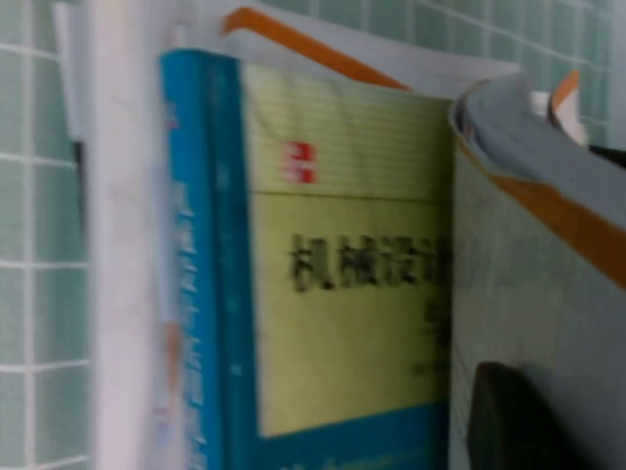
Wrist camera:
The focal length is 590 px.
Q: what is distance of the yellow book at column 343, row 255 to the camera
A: About 19 centimeters from the camera.
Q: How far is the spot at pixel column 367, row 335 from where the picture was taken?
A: The camera is 20 centimeters from the spot at pixel column 367, row 335.
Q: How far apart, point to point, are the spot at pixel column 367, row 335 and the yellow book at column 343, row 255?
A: Close to 3 centimeters.
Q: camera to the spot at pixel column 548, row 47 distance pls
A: Somewhere near 44 centimeters.
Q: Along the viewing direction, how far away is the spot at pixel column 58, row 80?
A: I'd say 26 centimeters.
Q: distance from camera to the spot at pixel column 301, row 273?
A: I'd estimate 19 centimeters.
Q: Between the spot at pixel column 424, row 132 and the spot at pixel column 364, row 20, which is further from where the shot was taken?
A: It would be the spot at pixel column 364, row 20.
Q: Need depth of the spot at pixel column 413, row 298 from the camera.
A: It's roughly 21 centimeters from the lens.
